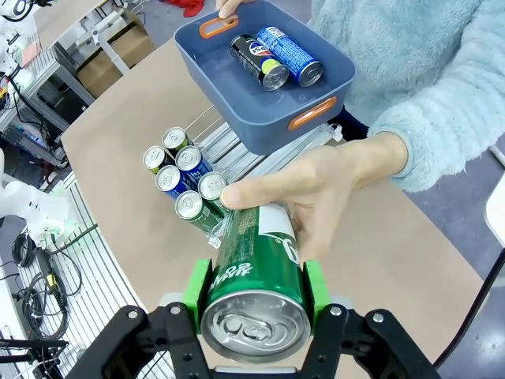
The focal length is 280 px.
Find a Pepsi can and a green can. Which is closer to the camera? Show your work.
Pepsi can: pixel (172, 181), depth ≈ 50.6 cm
Green can: pixel (255, 320), depth ≈ 11.2 cm
Depths: 11.2 < 50.6
Answer: green can
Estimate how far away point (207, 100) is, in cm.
73.1
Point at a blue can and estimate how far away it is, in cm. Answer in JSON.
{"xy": [305, 69], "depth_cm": 40.4}
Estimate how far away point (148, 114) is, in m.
0.759
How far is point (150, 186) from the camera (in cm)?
67.8
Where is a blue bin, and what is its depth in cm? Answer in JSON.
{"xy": [295, 118], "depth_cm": 36.9}
